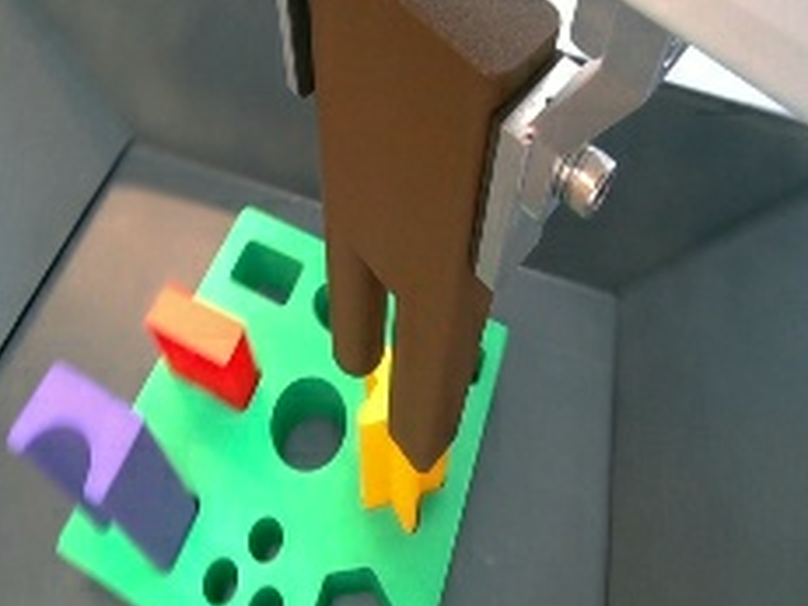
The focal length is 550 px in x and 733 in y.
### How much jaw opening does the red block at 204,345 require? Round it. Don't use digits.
Five centimetres.

